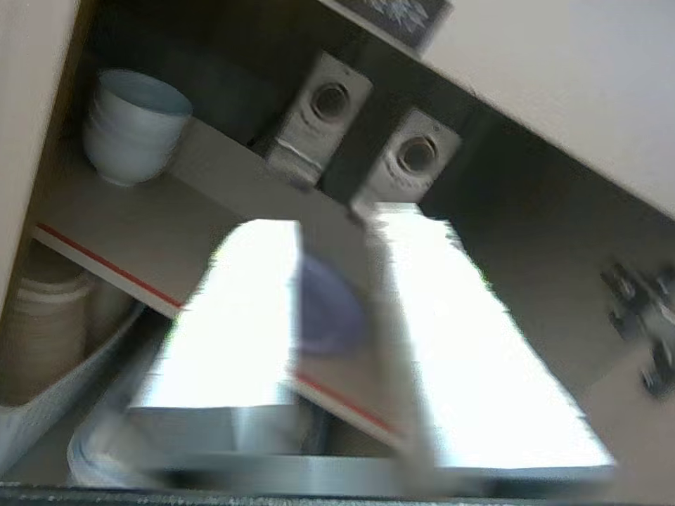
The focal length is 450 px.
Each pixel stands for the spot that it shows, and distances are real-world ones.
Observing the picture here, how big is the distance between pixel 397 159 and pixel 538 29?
408 mm

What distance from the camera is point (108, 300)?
0.66 meters

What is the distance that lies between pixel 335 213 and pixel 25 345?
0.45 metres

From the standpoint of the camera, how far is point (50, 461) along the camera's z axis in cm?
63.4

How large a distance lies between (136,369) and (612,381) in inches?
21.84

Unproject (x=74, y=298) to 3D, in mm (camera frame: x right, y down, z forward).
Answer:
(-318, 55, 519)

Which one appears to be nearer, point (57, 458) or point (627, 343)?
point (627, 343)

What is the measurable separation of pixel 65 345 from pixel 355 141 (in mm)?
490

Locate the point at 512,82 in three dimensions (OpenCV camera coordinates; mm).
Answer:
(90, -88, 240)

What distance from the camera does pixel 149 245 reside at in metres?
0.51

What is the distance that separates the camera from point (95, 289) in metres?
0.62

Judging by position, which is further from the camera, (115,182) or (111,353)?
(111,353)

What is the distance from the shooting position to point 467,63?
0.780ft

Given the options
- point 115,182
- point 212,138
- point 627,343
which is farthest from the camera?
point 212,138

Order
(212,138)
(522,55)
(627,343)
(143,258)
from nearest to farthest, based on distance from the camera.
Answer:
1. (522,55)
2. (627,343)
3. (143,258)
4. (212,138)

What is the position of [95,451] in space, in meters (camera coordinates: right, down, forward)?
(-0.278, 0.229, 0.494)

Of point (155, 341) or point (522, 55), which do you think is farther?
point (155, 341)

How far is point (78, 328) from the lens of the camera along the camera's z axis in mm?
582

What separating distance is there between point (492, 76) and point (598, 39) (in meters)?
0.05

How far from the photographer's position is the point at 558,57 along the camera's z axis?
0.765ft

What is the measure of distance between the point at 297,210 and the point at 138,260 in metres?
0.27

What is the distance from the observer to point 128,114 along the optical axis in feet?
1.65

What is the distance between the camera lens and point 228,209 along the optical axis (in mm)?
669
